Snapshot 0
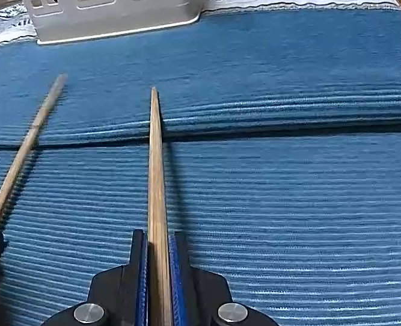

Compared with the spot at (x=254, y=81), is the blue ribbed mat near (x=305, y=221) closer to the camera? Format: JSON {"value": true}
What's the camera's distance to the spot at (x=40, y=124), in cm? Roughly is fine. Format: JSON {"value_cm": 26}
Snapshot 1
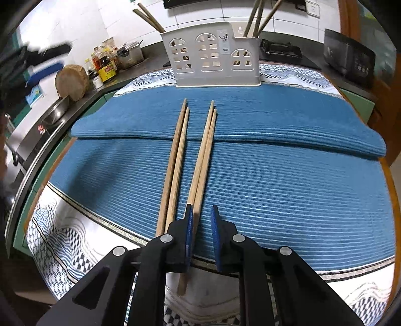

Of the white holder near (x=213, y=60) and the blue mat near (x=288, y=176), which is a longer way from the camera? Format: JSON {"value": "white holder"}
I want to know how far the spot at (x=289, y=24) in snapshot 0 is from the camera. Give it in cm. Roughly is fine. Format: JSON {"value_cm": 32}
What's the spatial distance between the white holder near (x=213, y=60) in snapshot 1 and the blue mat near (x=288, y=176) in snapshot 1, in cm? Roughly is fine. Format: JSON {"value_cm": 25}
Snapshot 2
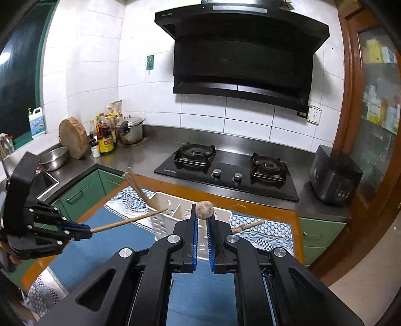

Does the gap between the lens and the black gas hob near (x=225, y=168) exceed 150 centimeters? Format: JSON {"value": false}
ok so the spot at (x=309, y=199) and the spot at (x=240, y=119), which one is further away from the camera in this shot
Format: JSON {"value": "spot at (x=240, y=119)"}
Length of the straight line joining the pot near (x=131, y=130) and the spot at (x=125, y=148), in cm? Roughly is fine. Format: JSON {"value_cm": 14}
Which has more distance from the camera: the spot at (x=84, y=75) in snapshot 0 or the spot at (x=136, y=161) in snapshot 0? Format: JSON {"value": "spot at (x=84, y=75) in snapshot 0"}
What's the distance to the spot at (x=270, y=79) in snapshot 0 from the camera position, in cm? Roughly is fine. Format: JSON {"value_cm": 26}
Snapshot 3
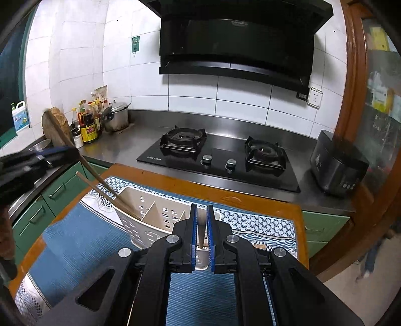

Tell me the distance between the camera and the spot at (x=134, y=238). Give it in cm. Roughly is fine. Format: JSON {"value_cm": 30}
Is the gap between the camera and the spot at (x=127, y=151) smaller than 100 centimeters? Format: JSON {"value": true}
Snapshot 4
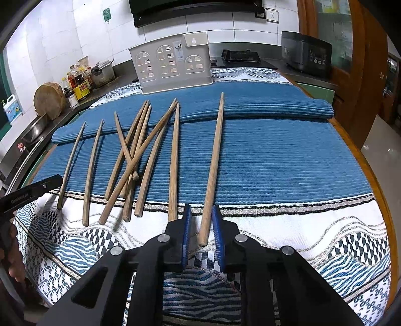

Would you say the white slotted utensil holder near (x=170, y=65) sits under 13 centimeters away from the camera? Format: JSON {"value": false}
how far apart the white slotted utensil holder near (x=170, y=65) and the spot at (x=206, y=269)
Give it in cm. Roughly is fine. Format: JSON {"value_cm": 38}
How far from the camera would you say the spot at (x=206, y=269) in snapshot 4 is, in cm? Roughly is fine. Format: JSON {"value_cm": 10}
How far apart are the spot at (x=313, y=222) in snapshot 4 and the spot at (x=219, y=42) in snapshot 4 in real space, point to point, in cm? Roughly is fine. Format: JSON {"value_cm": 119}
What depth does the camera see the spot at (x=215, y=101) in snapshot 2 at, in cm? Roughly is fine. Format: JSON {"value_cm": 97}
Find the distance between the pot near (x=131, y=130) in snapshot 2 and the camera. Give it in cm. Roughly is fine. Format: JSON {"value_cm": 105}
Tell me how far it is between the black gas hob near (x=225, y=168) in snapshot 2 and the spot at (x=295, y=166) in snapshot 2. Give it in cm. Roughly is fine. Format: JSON {"value_cm": 53}
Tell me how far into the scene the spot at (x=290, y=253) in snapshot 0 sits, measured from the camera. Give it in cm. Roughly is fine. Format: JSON {"value_cm": 17}
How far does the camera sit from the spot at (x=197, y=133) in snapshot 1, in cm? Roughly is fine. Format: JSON {"value_cm": 20}
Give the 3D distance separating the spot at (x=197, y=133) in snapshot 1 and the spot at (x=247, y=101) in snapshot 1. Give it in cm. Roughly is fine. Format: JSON {"value_cm": 11}
